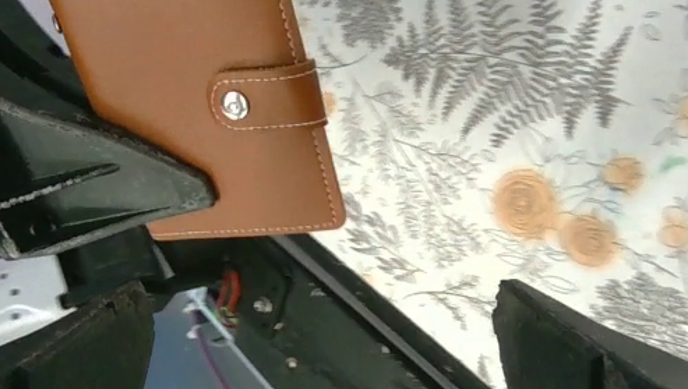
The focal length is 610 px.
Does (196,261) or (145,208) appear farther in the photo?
(196,261)

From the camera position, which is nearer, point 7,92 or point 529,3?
point 7,92

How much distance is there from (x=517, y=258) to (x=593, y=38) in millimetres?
126

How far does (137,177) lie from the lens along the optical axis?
216mm

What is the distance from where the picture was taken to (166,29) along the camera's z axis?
192mm

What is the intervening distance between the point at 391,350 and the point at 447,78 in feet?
0.638

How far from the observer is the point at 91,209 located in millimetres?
226

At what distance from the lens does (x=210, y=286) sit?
1.821 ft

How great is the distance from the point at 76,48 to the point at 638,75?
252 mm

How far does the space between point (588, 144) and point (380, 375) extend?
0.740 feet

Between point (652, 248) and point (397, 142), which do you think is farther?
point (397, 142)

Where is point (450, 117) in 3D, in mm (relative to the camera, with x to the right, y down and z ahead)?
(65, -47, 376)

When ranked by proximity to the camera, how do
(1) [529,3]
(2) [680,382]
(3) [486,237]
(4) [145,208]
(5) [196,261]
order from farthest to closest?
1. (5) [196,261]
2. (3) [486,237]
3. (1) [529,3]
4. (4) [145,208]
5. (2) [680,382]

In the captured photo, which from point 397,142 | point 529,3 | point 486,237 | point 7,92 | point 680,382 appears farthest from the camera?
point 397,142

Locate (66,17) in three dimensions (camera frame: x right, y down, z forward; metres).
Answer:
(-0.090, -0.057, 0.195)

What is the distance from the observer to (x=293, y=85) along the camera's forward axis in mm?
191

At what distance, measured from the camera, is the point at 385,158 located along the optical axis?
0.416 meters

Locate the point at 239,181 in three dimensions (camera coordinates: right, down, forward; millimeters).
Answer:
(-37, -4, 213)

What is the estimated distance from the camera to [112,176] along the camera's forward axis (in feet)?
0.714

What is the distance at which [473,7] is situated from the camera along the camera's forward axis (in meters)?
0.357

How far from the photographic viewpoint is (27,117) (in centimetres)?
20.2

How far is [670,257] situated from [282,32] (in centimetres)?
22.2
